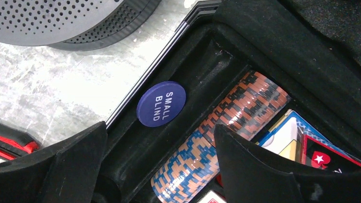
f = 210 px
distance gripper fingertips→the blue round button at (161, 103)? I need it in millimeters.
The Euclidean distance from the gripper fingertips to the blue round button at (161, 103) is 35 mm.

